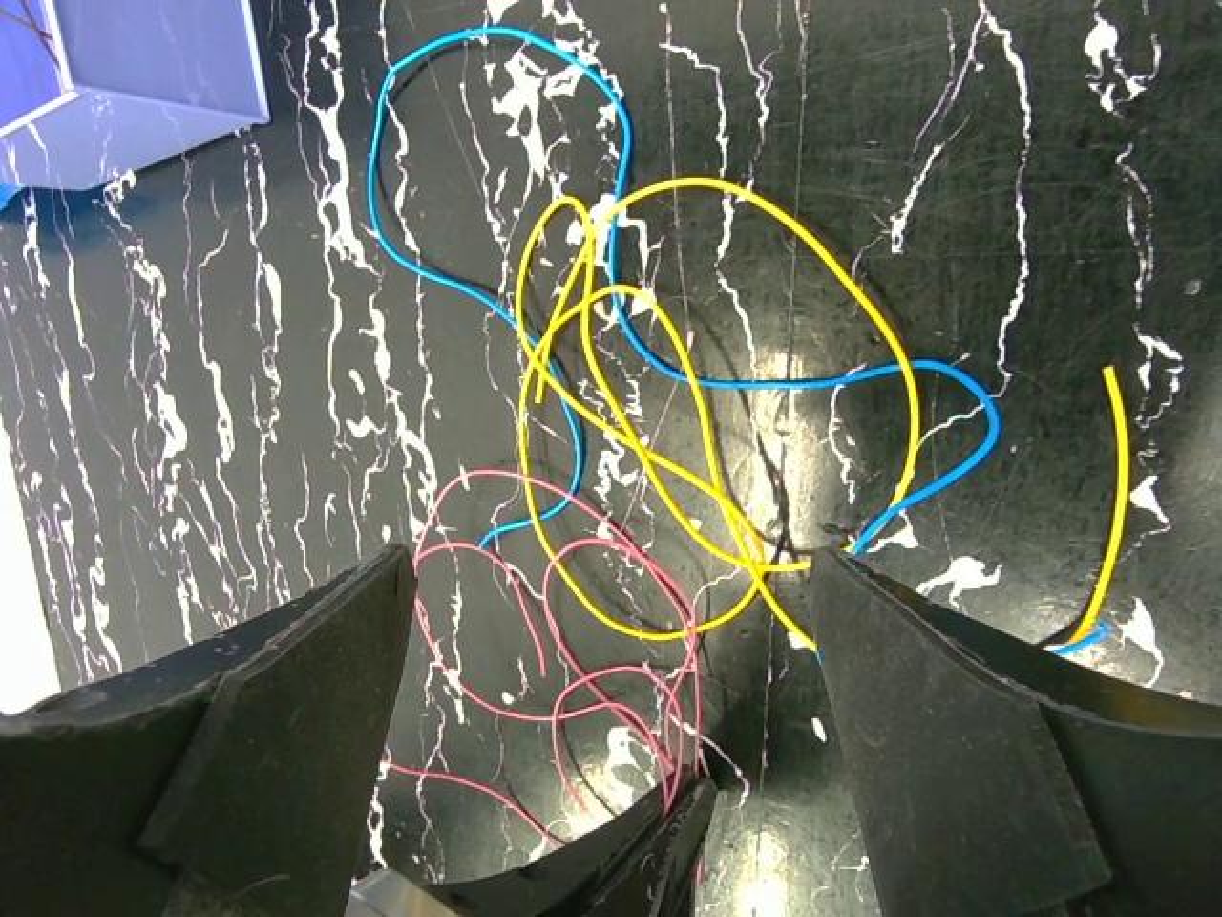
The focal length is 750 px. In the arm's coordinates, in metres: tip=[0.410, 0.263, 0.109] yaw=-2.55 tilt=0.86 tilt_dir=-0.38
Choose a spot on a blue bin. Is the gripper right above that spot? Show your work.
Blue bin: pixel (111, 85)
Where the gripper would land: (784, 478)
Error right in the picture ≈ -0.225 m
Error up in the picture ≈ 0.132 m
Picture right, in the arm's axes = (cos(yaw), sin(yaw)) = (cos(-2.55), sin(-2.55)) = (-0.830, -0.558)
Picture up, in the arm's axes = (-sin(yaw), cos(yaw)) = (0.558, -0.830)
Move = error right * picture right + error up * picture up = -0.225 * (-0.830, -0.558) + 0.132 * (0.558, -0.830) = (0.260, 0.016) m
Target = tip + move = (0.410, 0.263) + (0.260, 0.016) = (0.670, 0.279) m
Length of the move = sqrt(0.260^2 + 0.016^2) = 0.260 m
Lined up (within 0.02 m)? 0.260 >= 0.02, so no
